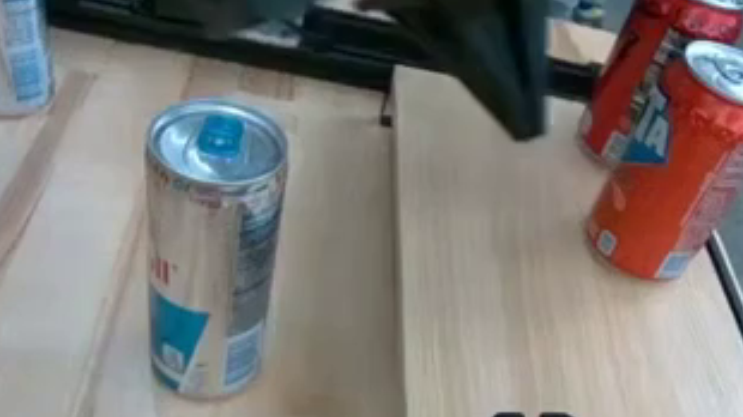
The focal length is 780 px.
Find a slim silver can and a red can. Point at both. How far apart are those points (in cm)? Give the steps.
Slim silver can: pixel (214, 142), depth ≈ 29.1 cm
Red can: pixel (686, 5), depth ≈ 43.3 cm
Gap in the image plane ≈ 24.2 cm
Depth gap = 43.3 − 29.1 = 14.2 cm
Total distance = √(gap in the image plane² + depth gap²) = √(24.2² + 14.2²) = 28.1 cm
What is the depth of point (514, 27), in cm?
27.7
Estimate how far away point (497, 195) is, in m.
0.466
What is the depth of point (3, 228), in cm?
40.4
